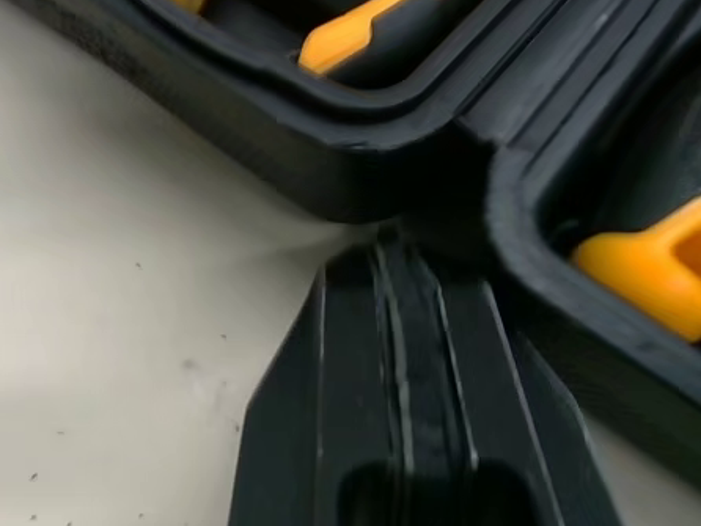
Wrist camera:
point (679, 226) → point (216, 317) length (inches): 2.7
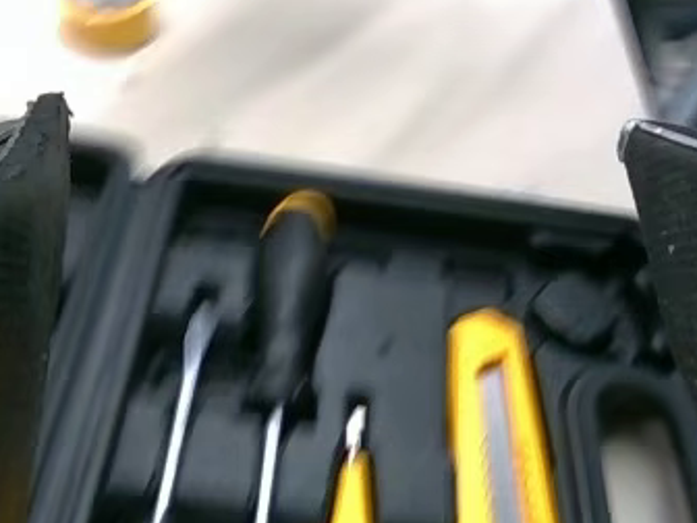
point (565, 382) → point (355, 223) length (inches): 3.6
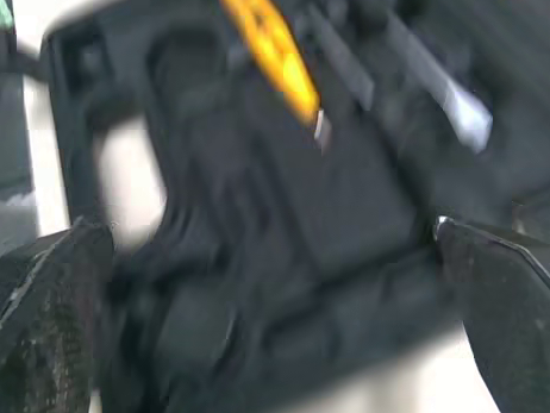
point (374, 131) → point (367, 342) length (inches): 3.3
